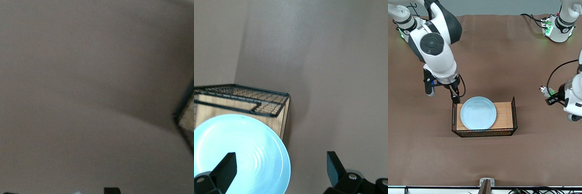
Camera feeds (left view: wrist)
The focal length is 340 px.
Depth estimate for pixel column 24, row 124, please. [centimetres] 48.9 centimetres
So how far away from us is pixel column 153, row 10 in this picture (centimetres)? 43.2 centimetres
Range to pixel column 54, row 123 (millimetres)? 489 millimetres
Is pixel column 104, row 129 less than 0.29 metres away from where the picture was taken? no
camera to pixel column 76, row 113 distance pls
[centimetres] 48.4 centimetres
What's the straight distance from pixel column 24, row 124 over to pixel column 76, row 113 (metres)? 0.079 metres
